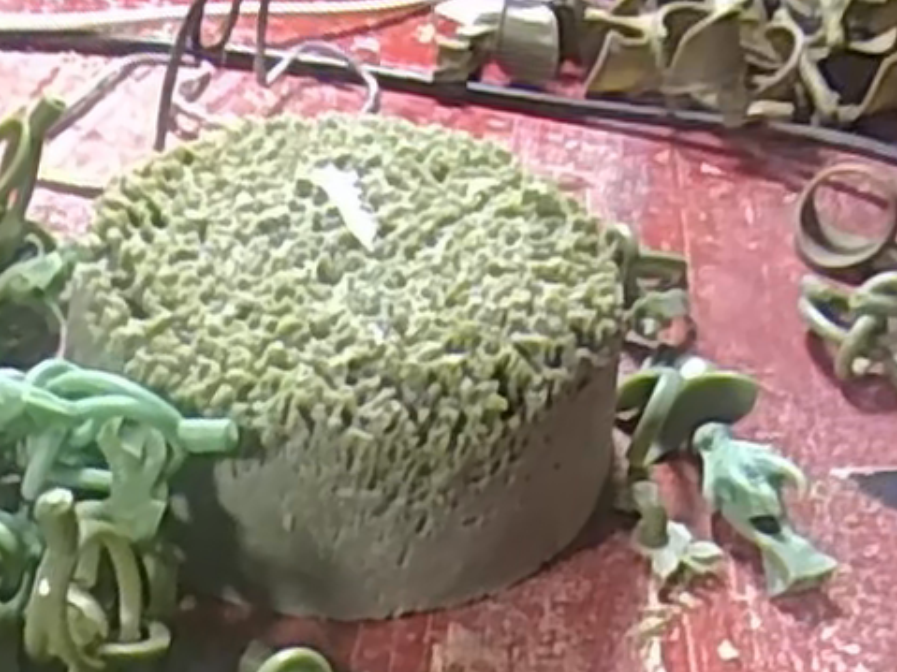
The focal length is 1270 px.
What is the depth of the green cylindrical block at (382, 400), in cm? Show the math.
Edges: (64, 343), (626, 343)
Real size ≈ 10.9 cm
Size in pixels = 626 − 64 = 562 px
Distance = focal length × real size / size in pixels = 1270 × 10.9 / 562 = 24.6 cm
